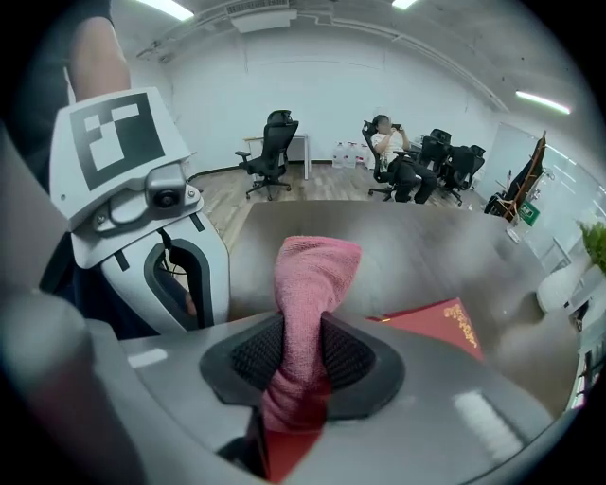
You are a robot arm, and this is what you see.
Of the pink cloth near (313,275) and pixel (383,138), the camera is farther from pixel (383,138).
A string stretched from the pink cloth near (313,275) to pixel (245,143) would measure 253 cm.
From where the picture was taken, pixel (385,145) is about 133 cm away.
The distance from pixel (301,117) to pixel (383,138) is 173 cm.
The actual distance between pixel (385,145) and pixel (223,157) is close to 309 cm.
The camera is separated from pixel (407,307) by 16 cm.
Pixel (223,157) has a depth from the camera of 264 cm.
